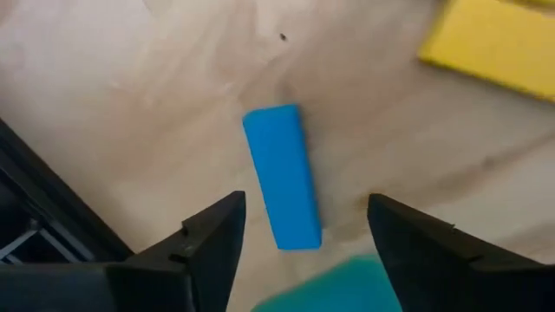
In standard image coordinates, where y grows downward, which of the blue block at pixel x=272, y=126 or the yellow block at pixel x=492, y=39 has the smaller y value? The yellow block.
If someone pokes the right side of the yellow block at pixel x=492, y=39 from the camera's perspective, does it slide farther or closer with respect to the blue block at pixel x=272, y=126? Closer.
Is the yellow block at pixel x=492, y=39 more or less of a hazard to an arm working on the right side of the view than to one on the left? More.
